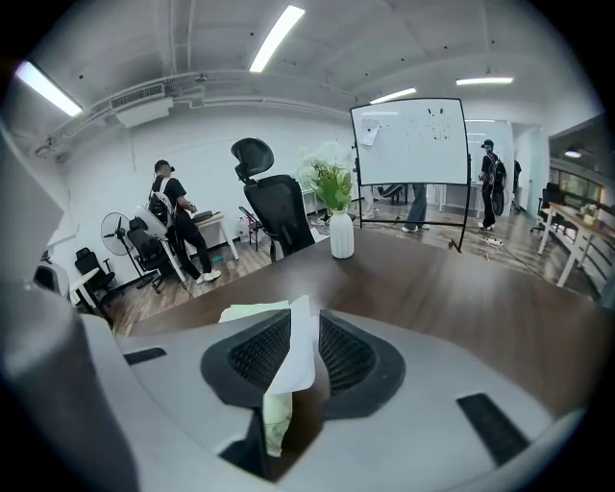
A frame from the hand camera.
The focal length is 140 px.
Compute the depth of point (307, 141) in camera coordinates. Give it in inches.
Roughly 133.6 in.
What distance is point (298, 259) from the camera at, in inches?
Roughly 16.3 in.
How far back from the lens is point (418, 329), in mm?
Roughly 160 mm.
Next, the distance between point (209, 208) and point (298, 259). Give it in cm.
Roughly 292.9 cm.
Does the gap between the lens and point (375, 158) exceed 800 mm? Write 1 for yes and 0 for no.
1
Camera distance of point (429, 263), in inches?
Roughly 10.9 in.
